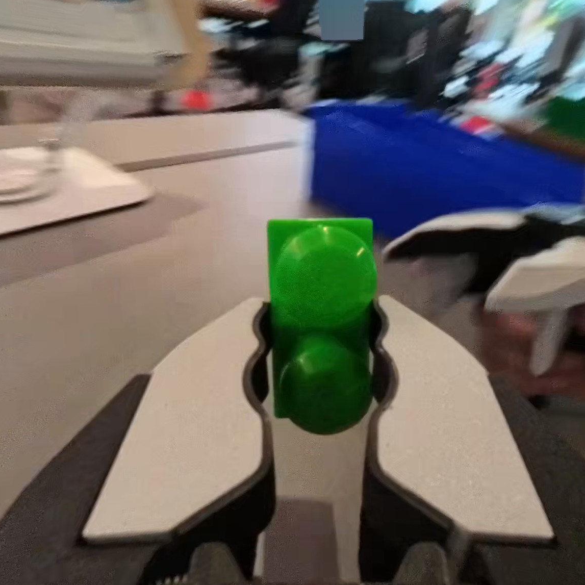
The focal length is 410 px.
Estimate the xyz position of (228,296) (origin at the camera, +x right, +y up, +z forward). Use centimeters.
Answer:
(-4.9, -0.5, 33.7)

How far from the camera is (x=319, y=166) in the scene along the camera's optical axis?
1.679 ft

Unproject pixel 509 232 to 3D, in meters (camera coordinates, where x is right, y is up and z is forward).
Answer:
(0.121, 0.032, 0.221)

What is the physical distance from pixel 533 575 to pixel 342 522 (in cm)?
16.1

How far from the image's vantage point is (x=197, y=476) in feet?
0.23

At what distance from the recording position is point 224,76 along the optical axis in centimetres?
434.6

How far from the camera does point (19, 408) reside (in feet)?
0.73

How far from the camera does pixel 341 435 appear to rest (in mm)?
237

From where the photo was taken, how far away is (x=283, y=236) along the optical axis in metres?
0.12

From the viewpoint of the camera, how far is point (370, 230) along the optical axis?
0.12 metres

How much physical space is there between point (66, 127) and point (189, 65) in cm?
14.2

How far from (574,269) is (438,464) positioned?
13.3 cm

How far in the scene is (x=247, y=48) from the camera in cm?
305.7

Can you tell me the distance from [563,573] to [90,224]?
16.54 inches

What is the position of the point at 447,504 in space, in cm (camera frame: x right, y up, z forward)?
(2.5, -3.4, 6.1)

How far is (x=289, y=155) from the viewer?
671mm
